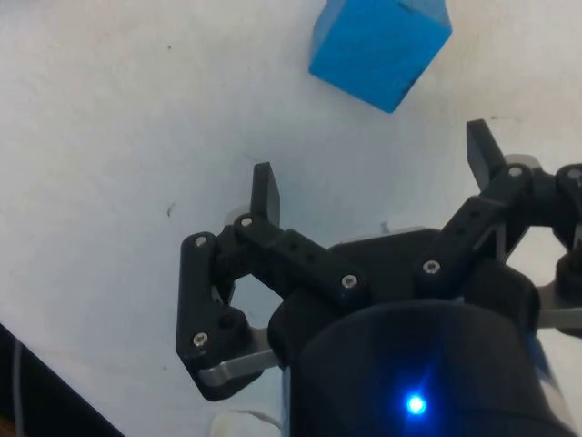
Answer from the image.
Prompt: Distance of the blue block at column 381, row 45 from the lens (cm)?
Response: 25.0 centimeters

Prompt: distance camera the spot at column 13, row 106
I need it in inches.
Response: 13.8 inches

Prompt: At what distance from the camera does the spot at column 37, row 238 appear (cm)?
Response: 43.2 centimeters

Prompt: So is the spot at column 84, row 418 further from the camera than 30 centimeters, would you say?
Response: Yep

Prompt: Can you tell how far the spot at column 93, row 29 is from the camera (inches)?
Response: 12.2 inches

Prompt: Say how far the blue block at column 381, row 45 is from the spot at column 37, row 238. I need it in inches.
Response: 12.3 inches

